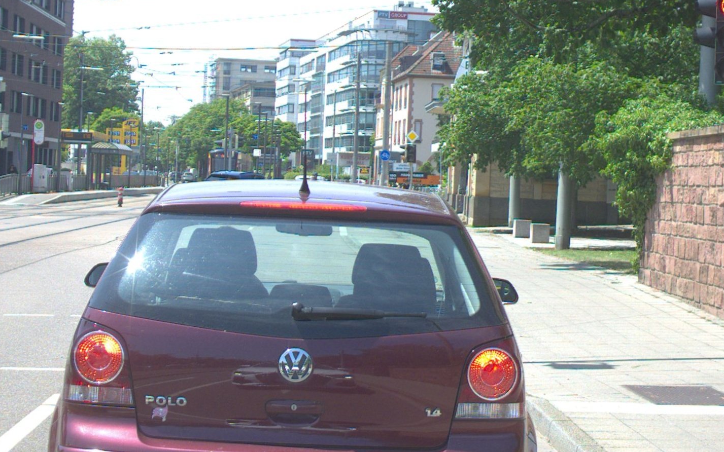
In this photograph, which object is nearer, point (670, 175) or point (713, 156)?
point (713, 156)

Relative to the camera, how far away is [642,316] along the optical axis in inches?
754

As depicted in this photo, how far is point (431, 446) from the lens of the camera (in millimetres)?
5422

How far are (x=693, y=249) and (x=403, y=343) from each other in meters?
16.4

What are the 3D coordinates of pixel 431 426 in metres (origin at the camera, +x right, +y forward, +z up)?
(0.21, 5.41, -0.62)

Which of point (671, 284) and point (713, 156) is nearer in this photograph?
point (713, 156)

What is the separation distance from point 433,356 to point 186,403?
0.78 meters

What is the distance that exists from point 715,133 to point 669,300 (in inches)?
90.7

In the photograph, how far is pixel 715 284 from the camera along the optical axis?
20.0 meters

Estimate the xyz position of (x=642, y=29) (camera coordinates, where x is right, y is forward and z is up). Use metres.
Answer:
(5.39, 33.43, 3.76)

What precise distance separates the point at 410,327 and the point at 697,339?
11408 mm

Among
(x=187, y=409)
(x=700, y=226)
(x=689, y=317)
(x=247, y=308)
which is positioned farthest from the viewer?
(x=700, y=226)

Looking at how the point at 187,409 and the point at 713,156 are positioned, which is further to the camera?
the point at 713,156

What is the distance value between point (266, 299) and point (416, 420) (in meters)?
1.46

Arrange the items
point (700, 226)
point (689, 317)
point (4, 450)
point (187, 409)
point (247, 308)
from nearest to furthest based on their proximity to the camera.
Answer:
point (187, 409) < point (247, 308) < point (4, 450) < point (689, 317) < point (700, 226)

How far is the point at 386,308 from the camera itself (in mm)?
5796

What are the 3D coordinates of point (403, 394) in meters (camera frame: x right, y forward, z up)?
(0.13, 5.40, -0.52)

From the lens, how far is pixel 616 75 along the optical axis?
3844 cm

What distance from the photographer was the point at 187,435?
5.40 metres

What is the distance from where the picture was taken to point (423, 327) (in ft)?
19.2

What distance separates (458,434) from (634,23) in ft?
94.1

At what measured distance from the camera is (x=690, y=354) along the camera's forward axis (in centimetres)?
1530

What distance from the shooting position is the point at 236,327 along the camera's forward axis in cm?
560
